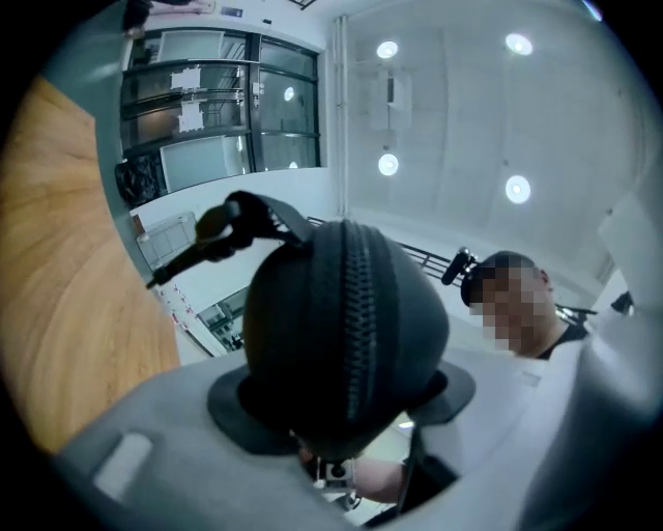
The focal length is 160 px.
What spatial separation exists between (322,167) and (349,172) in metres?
0.813

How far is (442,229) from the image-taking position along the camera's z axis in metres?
3.479

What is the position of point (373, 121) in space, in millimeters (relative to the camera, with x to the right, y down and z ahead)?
(886, -3588, 3117)

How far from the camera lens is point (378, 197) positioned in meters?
3.968

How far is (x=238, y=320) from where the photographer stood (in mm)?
3684

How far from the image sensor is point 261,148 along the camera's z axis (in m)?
2.616

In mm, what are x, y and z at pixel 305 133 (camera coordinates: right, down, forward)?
(-837, -3247, 3203)

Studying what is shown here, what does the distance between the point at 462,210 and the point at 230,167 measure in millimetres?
5124

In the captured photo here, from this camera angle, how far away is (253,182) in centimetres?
259.7

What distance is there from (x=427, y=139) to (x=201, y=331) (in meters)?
6.762

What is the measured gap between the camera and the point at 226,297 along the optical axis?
9.507 ft

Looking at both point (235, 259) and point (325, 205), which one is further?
point (325, 205)

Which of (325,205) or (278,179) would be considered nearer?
(278,179)

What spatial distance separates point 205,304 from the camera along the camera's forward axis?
2552 mm

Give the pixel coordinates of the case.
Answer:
(347, 333)

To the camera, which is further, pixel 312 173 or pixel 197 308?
pixel 312 173

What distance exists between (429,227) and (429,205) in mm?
550

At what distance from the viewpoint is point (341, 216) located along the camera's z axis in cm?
447.5
